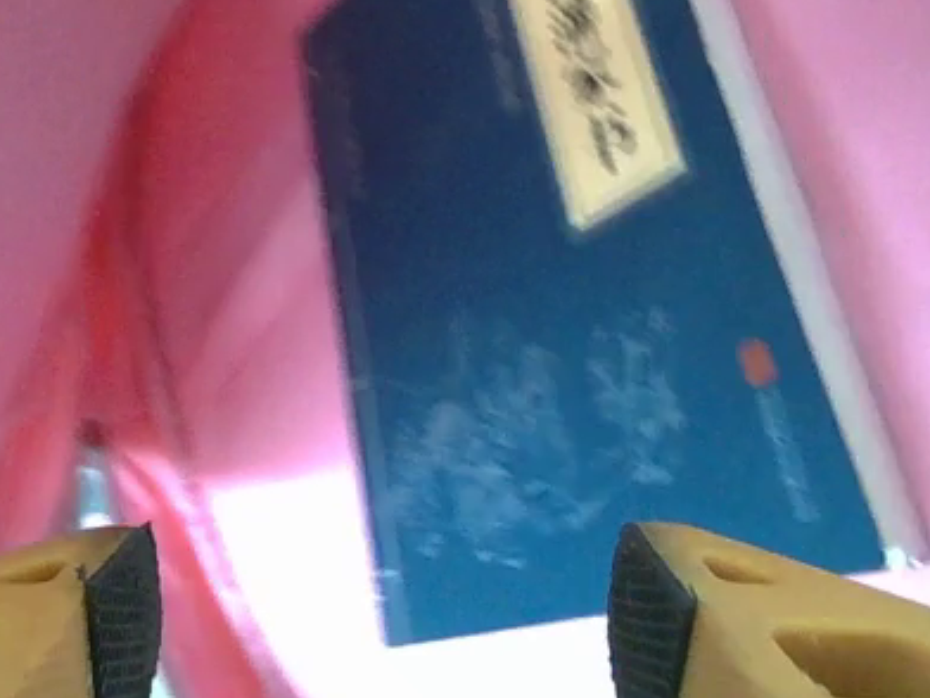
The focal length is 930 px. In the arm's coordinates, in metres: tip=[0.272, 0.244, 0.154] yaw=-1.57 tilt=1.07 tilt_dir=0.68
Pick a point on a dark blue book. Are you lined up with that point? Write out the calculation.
Dark blue book: pixel (599, 214)
Where the gripper would land if lowered straight down: (829, 555)
Offset right in the picture ~ -0.039 m
Offset up in the picture ~ 0.068 m
Picture right, in the arm's axes = (cos(yaw), sin(yaw)) = (cos(-1.57), sin(-1.57)) = (0.001, -1.000)
Picture up, in the arm's axes = (-sin(yaw), cos(yaw)) = (1.000, 0.001)
Move = offset right * picture right + offset up * picture up = -0.039 * (0.001, -1.000) + 0.068 * (1.000, 0.001) = (0.068, 0.039) m
New position = tip + move = (0.272, 0.244) + (0.068, 0.039) = (0.340, 0.283) m
Length of the move = sqrt(0.068**2 + 0.039**2) = 0.078 m
Lined up (within 0.02 m)? 0.078 >= 0.02, so no
